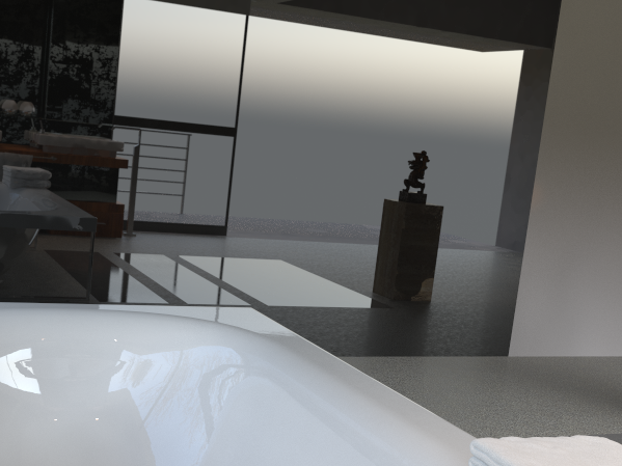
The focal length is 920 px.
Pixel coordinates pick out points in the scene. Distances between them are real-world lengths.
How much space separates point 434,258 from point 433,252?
0.11 ft

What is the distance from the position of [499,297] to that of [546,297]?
324mm

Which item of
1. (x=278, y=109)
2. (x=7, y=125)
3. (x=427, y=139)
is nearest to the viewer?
(x=7, y=125)

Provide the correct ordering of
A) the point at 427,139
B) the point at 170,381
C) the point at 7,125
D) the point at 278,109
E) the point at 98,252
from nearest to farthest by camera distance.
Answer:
the point at 170,381
the point at 7,125
the point at 98,252
the point at 278,109
the point at 427,139

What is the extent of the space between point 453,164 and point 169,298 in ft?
5.43

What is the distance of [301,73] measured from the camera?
441 cm

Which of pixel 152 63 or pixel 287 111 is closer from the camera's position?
pixel 152 63

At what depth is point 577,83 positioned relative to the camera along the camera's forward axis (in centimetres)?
514

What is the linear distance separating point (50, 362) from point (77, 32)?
1767 millimetres

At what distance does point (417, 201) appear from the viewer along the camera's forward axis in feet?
15.8

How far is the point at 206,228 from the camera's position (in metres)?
4.31

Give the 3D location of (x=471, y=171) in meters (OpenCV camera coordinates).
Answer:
(0.84, -0.32, 4.92)

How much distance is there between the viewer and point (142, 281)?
4.21 m

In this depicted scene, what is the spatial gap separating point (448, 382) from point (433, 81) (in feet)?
4.96

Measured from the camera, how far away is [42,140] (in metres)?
3.92

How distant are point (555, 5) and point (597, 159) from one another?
0.90 m

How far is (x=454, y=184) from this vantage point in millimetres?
4886

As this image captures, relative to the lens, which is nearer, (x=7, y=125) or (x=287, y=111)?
(x=7, y=125)

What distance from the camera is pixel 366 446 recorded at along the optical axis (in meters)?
2.07

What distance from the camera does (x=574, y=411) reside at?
424 cm

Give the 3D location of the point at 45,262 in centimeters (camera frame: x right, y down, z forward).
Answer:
(-117, 13, 400)

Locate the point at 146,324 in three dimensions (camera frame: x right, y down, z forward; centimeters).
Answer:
(-51, 28, 283)

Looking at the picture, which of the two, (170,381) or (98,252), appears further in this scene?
(98,252)
